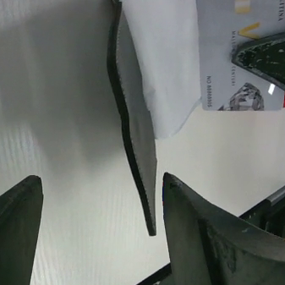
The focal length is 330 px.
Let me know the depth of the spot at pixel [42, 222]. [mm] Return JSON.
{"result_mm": 189}
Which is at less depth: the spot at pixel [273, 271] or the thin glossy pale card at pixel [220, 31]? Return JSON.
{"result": "spot at pixel [273, 271]"}
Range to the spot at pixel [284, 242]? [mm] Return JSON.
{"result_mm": 80}
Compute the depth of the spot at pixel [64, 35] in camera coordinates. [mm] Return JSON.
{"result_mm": 163}
